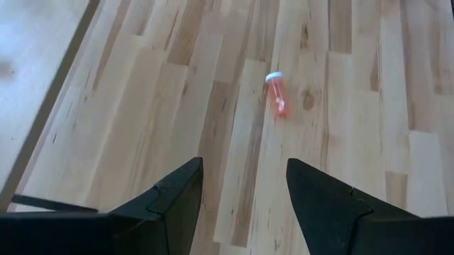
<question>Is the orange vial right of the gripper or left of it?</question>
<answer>right</answer>
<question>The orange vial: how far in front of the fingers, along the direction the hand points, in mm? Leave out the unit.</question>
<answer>251</answer>
